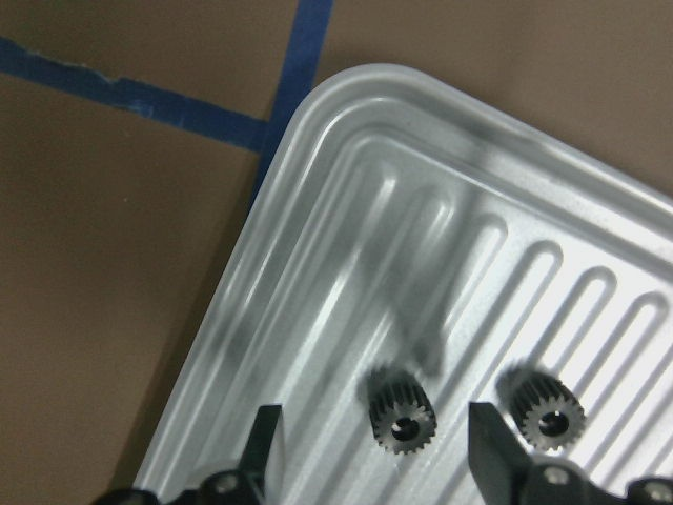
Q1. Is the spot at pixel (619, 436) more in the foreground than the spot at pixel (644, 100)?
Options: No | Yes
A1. No

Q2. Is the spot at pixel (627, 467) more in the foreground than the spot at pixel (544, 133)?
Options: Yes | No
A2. No

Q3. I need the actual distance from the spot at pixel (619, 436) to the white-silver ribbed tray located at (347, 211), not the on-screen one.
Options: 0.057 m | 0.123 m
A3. 0.123 m

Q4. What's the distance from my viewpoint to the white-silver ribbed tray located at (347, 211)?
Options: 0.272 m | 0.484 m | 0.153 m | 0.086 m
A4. 0.153 m

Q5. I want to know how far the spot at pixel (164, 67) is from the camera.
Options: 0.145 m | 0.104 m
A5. 0.145 m

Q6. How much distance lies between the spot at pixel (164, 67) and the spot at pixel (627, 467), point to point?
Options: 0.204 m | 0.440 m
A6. 0.204 m

